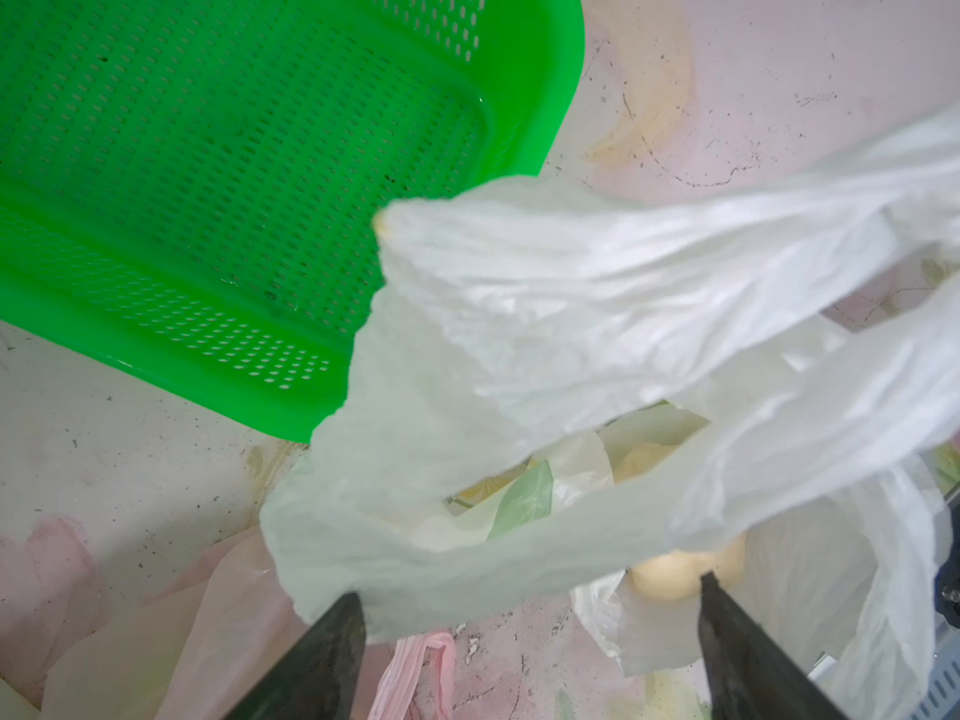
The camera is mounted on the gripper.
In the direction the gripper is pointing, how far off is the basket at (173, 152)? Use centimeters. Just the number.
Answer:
23
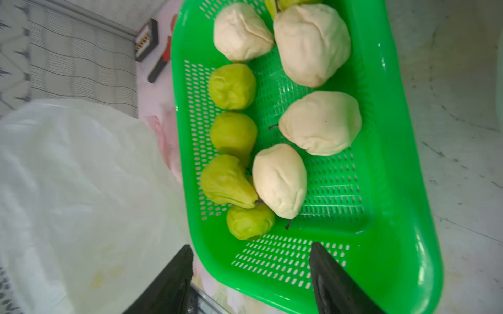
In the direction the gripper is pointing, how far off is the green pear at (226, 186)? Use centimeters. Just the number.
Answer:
12
